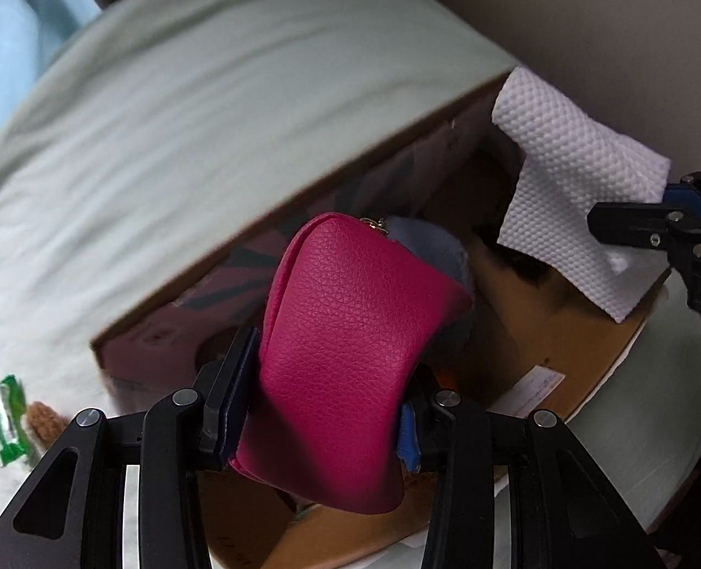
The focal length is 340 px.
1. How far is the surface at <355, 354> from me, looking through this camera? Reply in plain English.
Depth: 9.4cm.
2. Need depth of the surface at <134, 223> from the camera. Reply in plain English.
Depth: 28.4cm.
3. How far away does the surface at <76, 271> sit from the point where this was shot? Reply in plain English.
About 27.6cm from the camera.
